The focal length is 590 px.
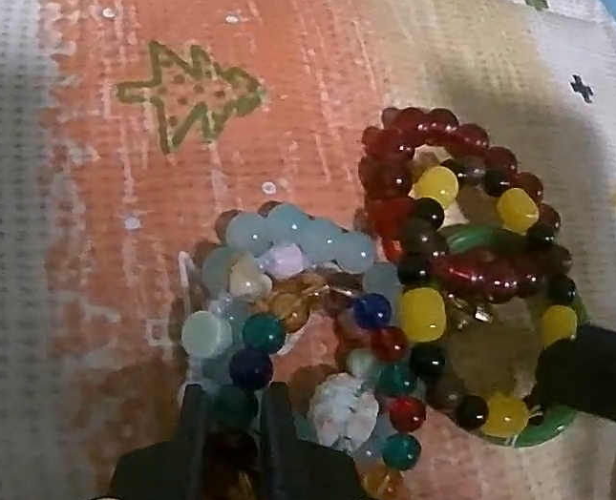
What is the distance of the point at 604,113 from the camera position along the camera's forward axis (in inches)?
10.30

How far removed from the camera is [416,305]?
151 mm

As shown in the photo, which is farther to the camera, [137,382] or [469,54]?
[469,54]

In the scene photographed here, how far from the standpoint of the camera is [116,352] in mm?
129

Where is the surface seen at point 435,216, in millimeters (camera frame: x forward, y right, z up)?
(164, 37, 10)

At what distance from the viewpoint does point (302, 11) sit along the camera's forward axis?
0.198 meters

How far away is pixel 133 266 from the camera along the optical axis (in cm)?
13.9

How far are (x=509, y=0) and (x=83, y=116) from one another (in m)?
0.219

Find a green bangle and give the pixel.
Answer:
(539,434)

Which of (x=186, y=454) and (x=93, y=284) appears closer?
(x=186, y=454)

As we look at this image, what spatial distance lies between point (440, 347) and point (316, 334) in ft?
0.109

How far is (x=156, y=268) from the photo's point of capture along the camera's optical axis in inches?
5.55

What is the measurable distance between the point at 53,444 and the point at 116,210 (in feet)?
0.198

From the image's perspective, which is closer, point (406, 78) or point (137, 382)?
point (137, 382)

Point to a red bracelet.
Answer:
(414,137)

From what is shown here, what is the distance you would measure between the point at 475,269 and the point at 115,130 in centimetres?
11.2

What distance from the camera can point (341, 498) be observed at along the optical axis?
8.7 cm

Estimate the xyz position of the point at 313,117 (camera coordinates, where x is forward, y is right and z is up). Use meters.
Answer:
(0.181, 0.002, 0.041)

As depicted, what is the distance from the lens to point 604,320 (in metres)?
0.208
